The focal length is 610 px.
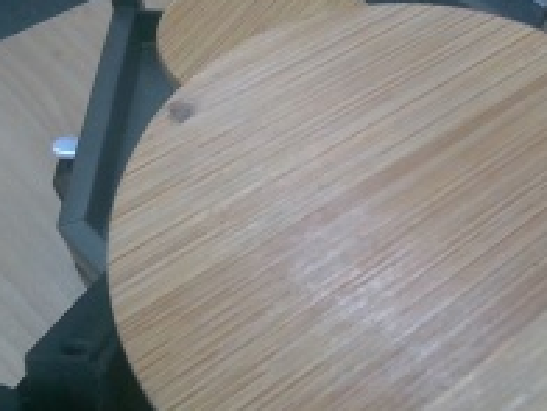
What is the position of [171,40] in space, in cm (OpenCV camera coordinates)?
(-2.5, -4.2, 16.1)

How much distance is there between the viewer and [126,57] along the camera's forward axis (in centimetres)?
25.8

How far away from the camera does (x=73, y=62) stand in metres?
0.446

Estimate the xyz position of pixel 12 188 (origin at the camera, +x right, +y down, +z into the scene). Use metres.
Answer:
(-0.153, -0.009, 0.378)

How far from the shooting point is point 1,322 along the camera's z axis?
0.324 m

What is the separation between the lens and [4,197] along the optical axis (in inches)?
14.71

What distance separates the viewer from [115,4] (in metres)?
0.272

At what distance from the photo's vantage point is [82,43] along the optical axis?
1.505 feet

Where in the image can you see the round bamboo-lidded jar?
(414, 280)

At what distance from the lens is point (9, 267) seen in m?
0.345

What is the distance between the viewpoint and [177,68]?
15.5 centimetres
